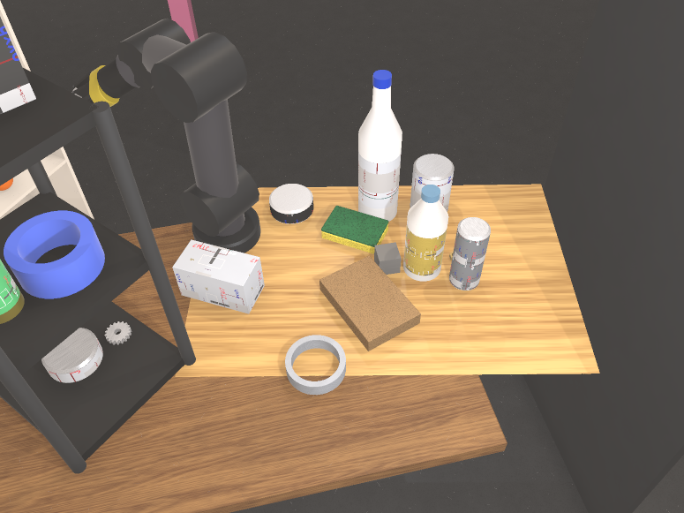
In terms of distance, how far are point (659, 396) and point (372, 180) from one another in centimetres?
62.8

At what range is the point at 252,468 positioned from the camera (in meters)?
0.90

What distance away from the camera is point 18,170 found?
0.62 m

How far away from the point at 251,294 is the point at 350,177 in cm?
124.5

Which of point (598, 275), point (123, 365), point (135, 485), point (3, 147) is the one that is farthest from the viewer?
point (598, 275)

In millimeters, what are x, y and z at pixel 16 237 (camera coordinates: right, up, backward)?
(-408, 23, -798)

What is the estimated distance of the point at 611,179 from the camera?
1145 millimetres

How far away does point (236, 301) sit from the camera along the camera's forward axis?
106.8 cm

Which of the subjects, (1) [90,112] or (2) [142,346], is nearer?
(1) [90,112]

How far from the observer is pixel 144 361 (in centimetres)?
100.5

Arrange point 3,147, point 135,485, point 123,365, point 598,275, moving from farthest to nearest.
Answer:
1. point 598,275
2. point 123,365
3. point 135,485
4. point 3,147

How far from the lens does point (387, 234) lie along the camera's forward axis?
1.21 m

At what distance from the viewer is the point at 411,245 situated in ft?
3.53

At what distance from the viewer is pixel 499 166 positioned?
2.28m

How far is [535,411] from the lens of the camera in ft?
5.39

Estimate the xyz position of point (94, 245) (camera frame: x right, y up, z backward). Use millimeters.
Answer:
(-311, 13, -802)

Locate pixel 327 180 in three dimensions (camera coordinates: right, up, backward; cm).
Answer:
(-5.0, 26.7, -224.8)

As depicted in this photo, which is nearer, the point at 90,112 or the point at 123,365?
the point at 90,112

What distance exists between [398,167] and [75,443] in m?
0.69

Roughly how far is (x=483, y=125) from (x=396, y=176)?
1.41 meters

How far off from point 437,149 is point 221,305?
4.779ft

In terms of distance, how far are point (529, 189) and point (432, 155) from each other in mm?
234

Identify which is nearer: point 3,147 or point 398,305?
point 3,147
